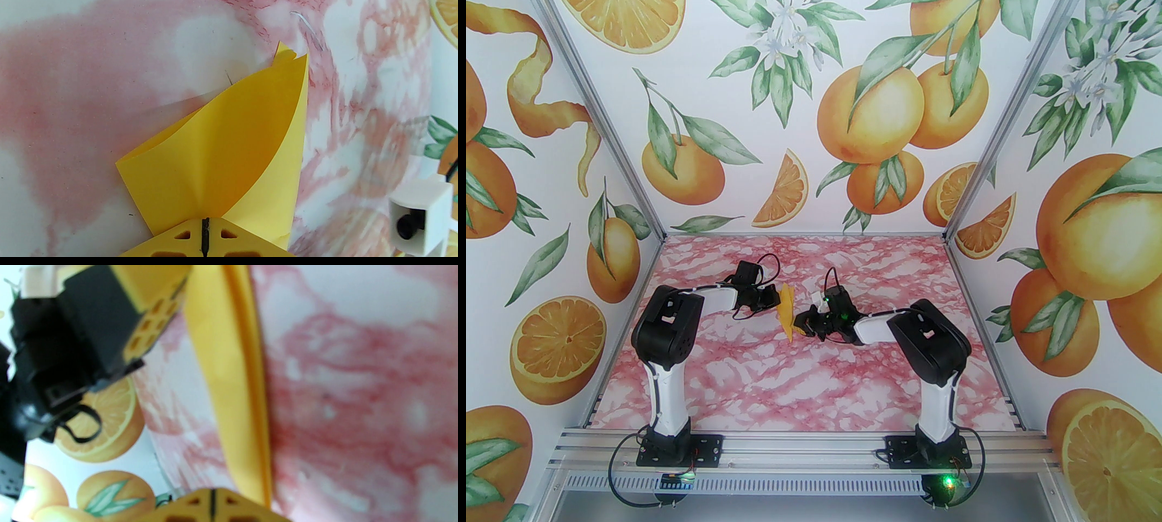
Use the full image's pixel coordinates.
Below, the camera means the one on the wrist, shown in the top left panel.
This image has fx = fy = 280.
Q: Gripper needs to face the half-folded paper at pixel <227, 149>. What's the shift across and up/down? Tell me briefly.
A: Approximately 13 millimetres right and 28 millimetres up.
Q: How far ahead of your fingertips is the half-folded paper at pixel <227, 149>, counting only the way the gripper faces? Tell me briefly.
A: About 7 millimetres.
